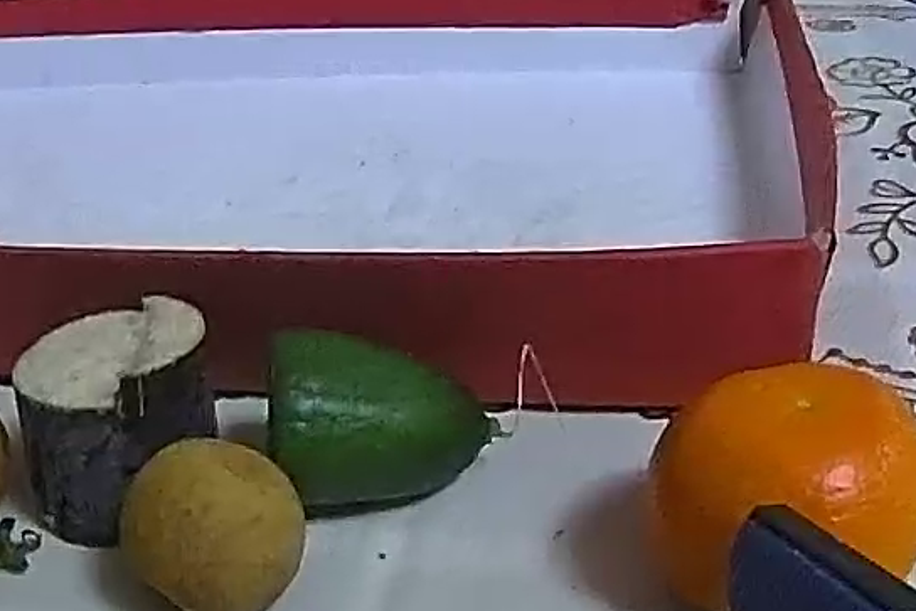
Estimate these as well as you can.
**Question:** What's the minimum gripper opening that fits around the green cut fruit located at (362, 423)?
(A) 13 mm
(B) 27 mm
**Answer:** B

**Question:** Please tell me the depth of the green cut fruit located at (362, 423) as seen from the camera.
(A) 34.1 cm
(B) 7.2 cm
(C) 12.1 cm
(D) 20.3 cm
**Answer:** D

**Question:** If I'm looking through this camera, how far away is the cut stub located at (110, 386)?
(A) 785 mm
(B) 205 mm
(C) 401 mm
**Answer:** B

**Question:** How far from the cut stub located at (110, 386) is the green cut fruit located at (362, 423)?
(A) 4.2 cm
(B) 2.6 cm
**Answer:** A

